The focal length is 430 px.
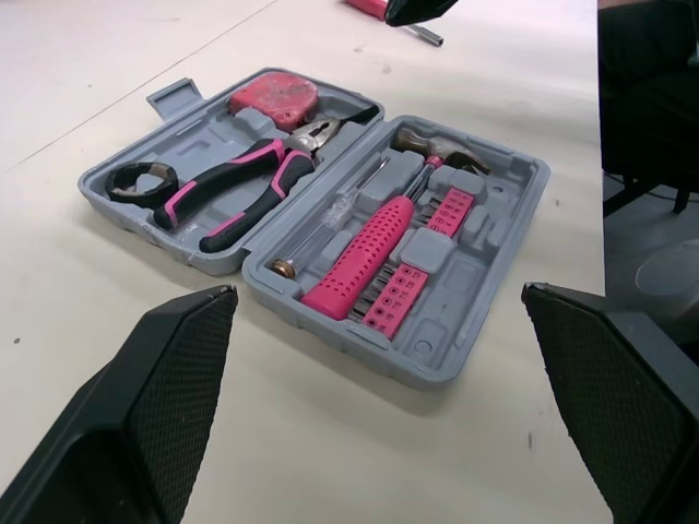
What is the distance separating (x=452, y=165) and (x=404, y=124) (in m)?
0.052

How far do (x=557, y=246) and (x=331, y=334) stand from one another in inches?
6.47

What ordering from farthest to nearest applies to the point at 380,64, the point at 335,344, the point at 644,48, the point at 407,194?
the point at 644,48 > the point at 380,64 > the point at 407,194 > the point at 335,344

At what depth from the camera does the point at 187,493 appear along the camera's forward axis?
0.245 feet

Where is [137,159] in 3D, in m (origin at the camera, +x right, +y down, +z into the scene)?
(-0.142, -0.069, 0.283)

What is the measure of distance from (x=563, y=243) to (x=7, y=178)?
0.379 metres

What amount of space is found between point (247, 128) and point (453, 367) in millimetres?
230

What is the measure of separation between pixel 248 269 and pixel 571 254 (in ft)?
0.645

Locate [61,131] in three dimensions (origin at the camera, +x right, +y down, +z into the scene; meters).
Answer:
(-0.231, -0.106, 0.338)

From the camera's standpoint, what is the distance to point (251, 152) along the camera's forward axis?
28.4cm

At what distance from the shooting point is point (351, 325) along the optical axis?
0.199 metres

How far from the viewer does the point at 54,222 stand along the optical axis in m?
0.268

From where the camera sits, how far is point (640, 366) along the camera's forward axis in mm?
64

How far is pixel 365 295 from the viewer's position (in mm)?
222

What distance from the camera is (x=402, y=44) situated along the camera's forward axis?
1.570ft

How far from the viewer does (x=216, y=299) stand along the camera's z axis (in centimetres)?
8.7

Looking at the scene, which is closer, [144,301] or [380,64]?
[144,301]

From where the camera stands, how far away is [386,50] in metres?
0.463

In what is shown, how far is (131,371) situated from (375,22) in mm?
552

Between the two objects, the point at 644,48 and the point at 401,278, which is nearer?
the point at 401,278

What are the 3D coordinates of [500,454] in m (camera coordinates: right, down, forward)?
(0.064, 0.082, 0.184)

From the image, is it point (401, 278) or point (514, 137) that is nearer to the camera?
point (401, 278)

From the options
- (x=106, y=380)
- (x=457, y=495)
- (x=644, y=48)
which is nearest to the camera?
(x=106, y=380)
